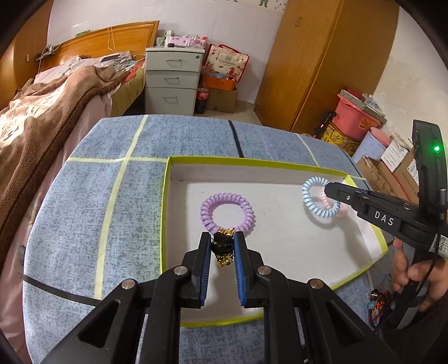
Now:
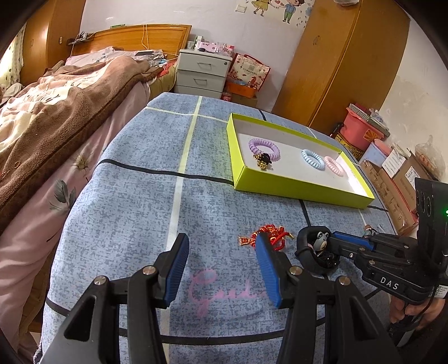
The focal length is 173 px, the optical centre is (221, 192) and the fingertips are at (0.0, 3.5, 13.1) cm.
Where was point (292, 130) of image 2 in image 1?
[275, 161]
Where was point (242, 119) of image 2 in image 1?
[189, 161]
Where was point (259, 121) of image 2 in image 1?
[217, 160]
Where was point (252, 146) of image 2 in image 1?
[206, 217]
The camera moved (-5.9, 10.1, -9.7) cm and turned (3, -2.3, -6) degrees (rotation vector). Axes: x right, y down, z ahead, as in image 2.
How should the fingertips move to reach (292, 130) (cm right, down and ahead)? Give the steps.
In image 1: (275, 161)
Lens distortion: too large to triangulate
Depth by eye ≈ 29.4 cm
Right of the camera ≈ 13.5 cm
Down from the camera ≈ -11.9 cm
From the fingertips = (right, down, depth) − fingertips = (13.5, -11.9, 29.4) − (0.0, 3.5, 13.1) = (13.5, -15.4, 16.3) cm
Between the fingers? no
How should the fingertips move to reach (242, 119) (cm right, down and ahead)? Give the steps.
In image 1: (189, 161)
Lens distortion: too large to triangulate
Depth by eye ≈ 27.5 cm
Right of the camera ≈ 3.7 cm
Down from the camera ≈ -12.6 cm
From the fingertips = (right, down, depth) − fingertips = (3.7, -12.6, 27.5) − (0.0, 3.5, 13.1) = (3.7, -16.1, 14.4) cm
Between the fingers? no
